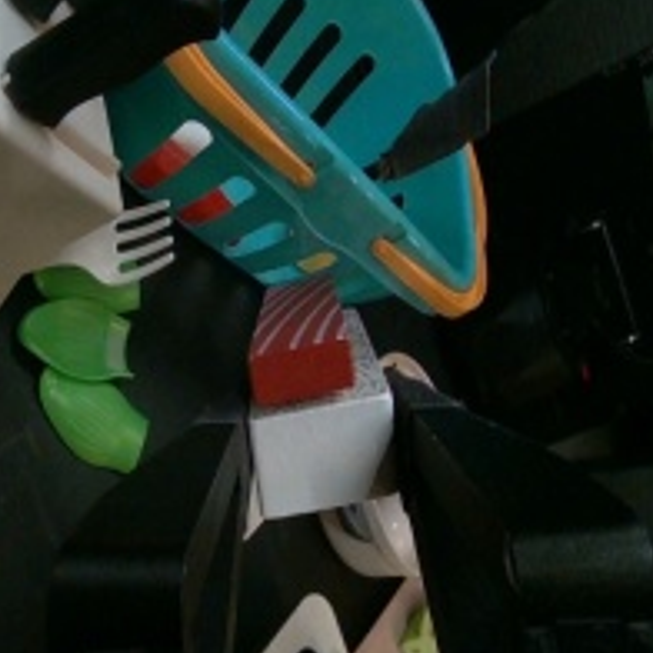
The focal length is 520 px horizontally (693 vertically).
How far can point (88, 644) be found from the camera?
0.069 metres

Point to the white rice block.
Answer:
[314,454]

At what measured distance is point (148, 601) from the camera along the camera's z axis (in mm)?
70

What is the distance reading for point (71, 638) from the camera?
0.069 meters

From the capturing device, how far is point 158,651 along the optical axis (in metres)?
0.069

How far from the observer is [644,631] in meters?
0.073

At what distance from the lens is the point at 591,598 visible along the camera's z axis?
0.238ft

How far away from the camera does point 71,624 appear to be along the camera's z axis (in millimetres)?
69

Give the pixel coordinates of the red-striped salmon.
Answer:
(308, 348)
